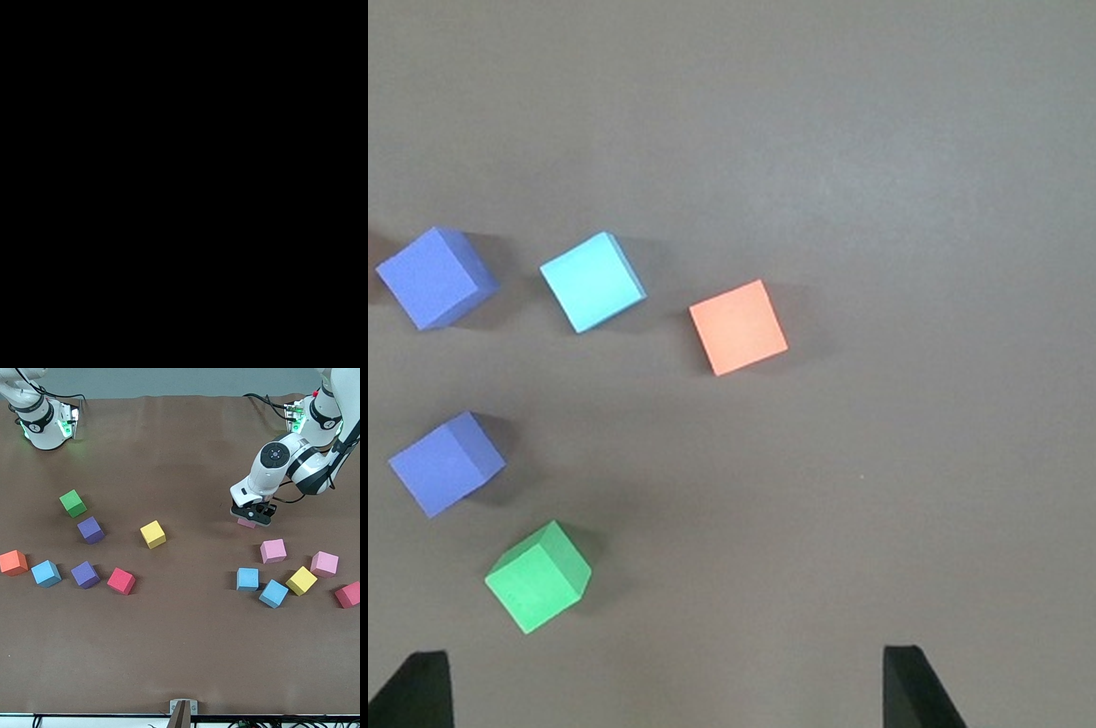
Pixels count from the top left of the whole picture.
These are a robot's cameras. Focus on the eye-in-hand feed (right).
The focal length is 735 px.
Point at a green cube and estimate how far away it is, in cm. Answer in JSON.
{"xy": [538, 577], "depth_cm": 62.2}
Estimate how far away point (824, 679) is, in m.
0.698
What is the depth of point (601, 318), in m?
0.588
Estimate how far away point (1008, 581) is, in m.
0.679
